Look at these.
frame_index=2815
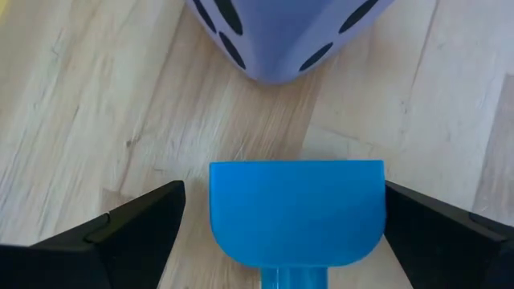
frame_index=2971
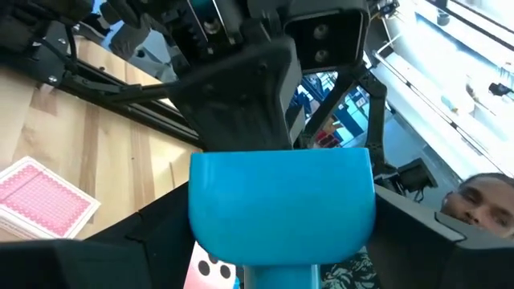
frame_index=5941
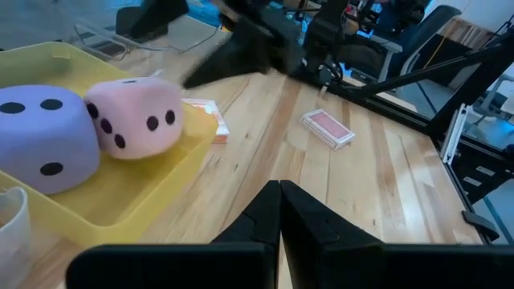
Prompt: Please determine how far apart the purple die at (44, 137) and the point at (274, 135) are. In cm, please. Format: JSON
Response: {"value_cm": 32.1}

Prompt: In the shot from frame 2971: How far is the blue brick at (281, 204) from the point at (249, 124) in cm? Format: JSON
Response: {"value_cm": 5.0}

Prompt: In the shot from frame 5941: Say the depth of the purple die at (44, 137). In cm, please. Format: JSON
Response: {"value_cm": 21.5}

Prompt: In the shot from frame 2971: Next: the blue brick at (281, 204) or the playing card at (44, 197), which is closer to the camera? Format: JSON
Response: {"value": "blue brick"}

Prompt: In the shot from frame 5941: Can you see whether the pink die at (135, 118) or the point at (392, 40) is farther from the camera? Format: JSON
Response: {"value": "point at (392, 40)"}

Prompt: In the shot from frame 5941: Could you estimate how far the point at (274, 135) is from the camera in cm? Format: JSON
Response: {"value_cm": 46.0}

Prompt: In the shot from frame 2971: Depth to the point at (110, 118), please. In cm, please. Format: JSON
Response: {"value_cm": 43.5}

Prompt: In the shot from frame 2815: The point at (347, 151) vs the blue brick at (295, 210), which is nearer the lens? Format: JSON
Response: {"value": "blue brick at (295, 210)"}

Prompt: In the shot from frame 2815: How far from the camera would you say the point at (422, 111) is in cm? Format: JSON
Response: {"value_cm": 12.7}

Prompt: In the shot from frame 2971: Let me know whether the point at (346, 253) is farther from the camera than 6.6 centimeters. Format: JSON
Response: {"value": true}

